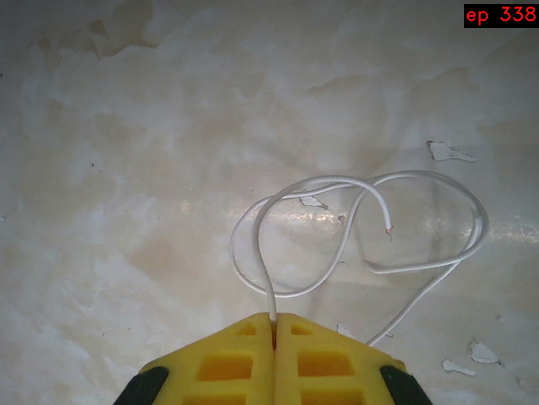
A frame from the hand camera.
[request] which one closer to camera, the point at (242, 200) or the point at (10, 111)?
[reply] point at (242, 200)
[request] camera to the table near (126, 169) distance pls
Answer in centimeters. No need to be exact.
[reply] 16
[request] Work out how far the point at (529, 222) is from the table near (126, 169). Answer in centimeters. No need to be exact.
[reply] 17
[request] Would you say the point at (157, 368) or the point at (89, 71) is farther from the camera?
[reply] point at (89, 71)
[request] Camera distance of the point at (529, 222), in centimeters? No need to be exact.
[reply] 11
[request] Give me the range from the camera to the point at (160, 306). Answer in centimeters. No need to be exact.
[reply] 15
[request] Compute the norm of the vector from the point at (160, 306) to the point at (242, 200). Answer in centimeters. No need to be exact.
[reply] 6
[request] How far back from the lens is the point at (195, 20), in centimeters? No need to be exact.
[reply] 15
